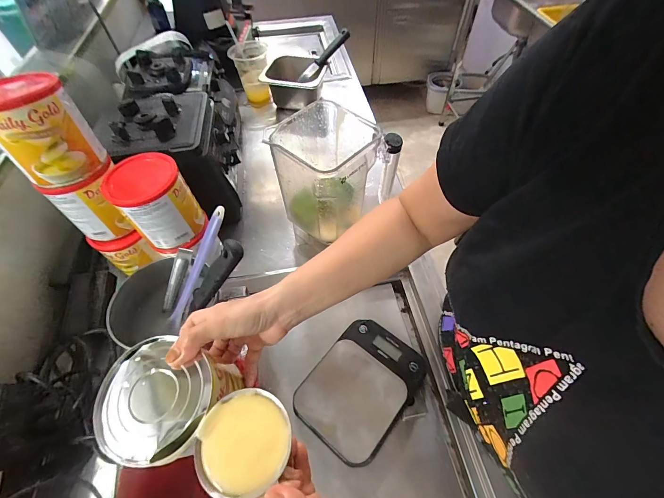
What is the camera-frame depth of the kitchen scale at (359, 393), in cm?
49.1
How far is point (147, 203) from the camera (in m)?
0.435
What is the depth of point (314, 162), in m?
0.467
